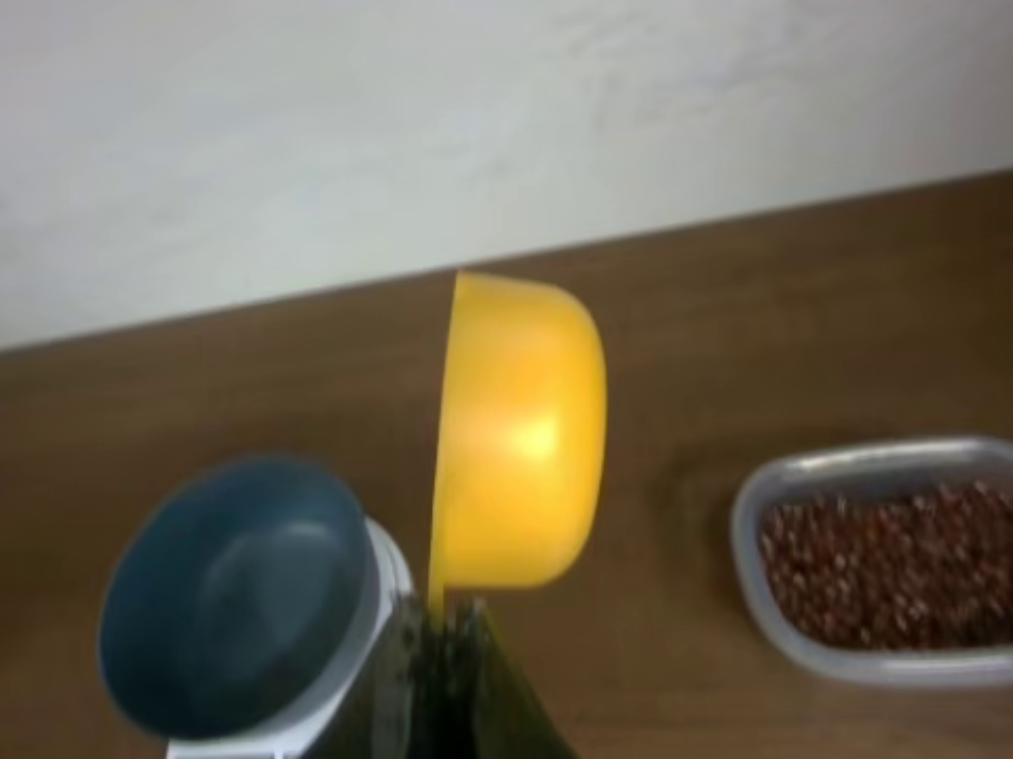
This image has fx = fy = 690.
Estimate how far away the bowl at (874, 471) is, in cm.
35.1
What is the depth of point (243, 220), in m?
0.624
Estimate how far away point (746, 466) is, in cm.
46.3
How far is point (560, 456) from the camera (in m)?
0.093
